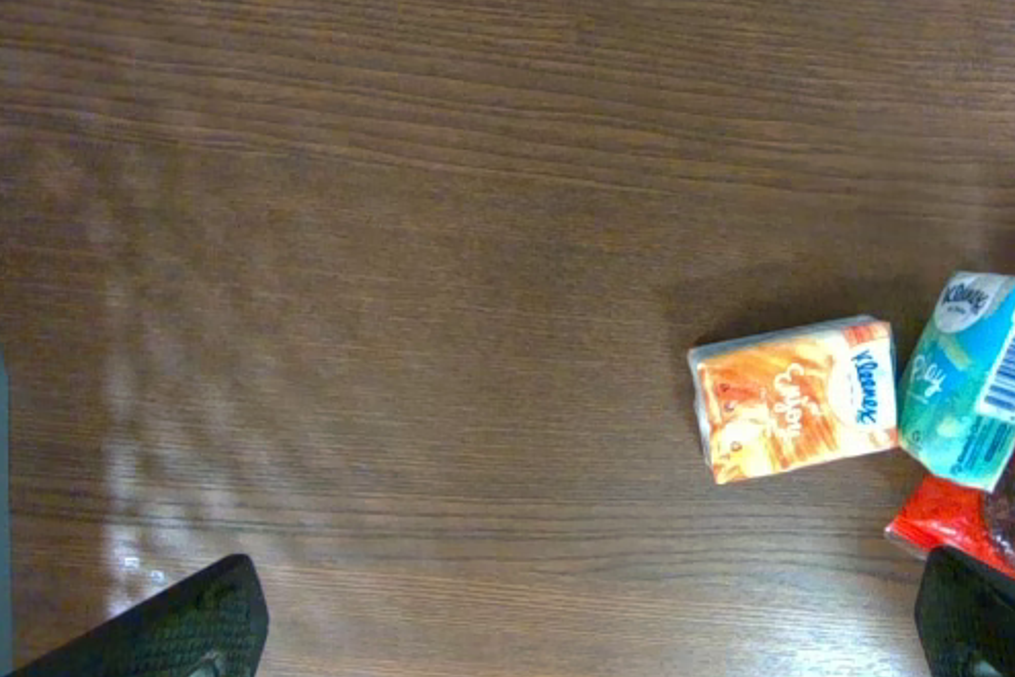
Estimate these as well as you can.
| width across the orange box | 55 millimetres |
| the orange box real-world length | 77 millimetres |
